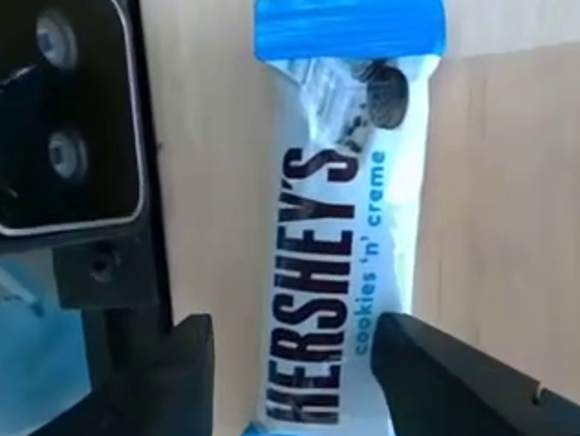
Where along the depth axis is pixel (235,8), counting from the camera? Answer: 119 millimeters
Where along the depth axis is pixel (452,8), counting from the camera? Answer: 111 millimeters
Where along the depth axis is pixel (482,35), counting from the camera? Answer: 111 millimeters
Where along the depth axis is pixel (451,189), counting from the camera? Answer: 114 millimeters
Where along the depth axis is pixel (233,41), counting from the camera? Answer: 120 millimeters
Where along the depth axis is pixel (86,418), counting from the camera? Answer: 65 millimeters
